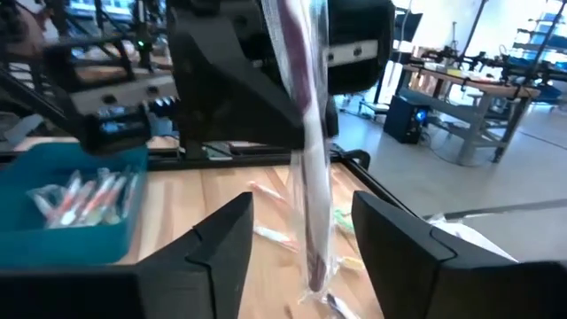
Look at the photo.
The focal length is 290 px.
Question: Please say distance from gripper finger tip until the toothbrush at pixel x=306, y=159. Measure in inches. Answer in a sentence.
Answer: From the fingertips, the distance to the toothbrush at pixel x=306, y=159 comes to 0.9 inches.

